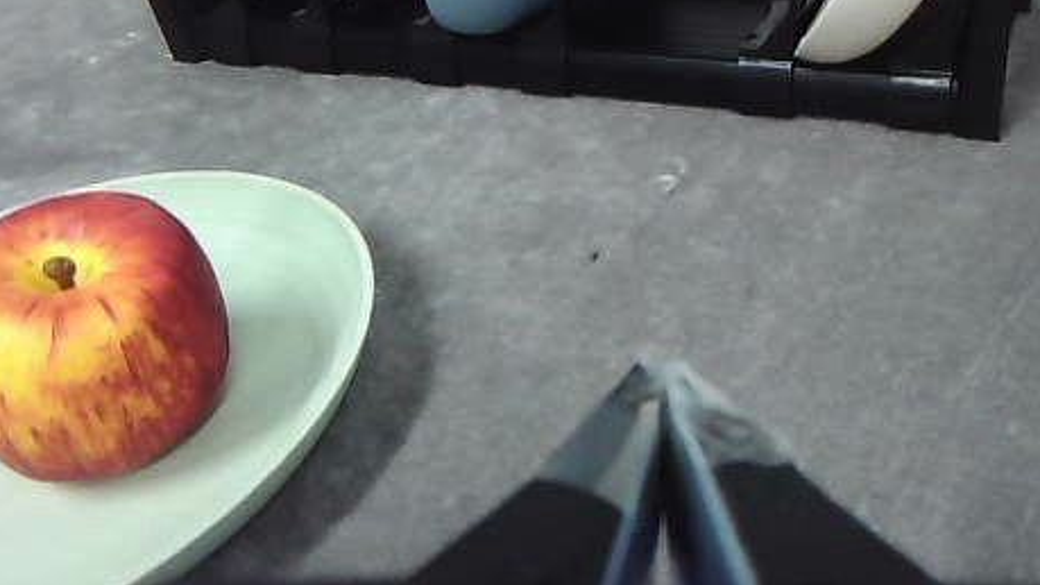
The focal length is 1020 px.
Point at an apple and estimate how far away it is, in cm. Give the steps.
Pixel: (75, 316)
Edges: (23, 207), (135, 465)
Size in pixels = sqrt((135 - 23)**2 + (465 - 207)**2) = 281 px
Actual size ~ 7.5 cm
Distance = focal length * actual size / size in pixels = 1020 * 7.5 / 281 = 27.2 cm
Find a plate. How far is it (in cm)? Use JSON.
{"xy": [26, 552], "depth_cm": 27.0}
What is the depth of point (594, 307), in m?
0.33
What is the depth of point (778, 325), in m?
0.31
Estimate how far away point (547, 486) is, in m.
0.10
